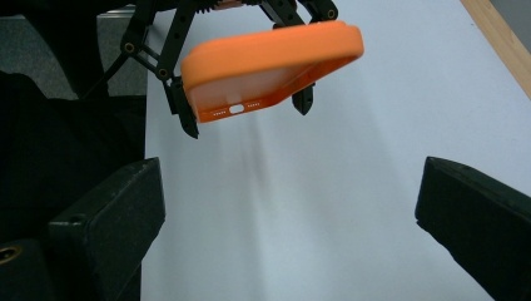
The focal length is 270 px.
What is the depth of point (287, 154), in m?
0.291
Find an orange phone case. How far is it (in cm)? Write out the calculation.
Pixel: (244, 72)
Edge pixels: (185, 87), (362, 43)
Span in pixels = sqrt((362 - 185)^2 + (87 - 43)^2) = 182 px
Physical span: about 7.1 cm
Distance from the camera = focal length * physical span / span in pixels = 270 * 7.1 / 182 = 10.5 cm
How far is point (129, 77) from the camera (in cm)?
108.1
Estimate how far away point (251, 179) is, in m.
0.274
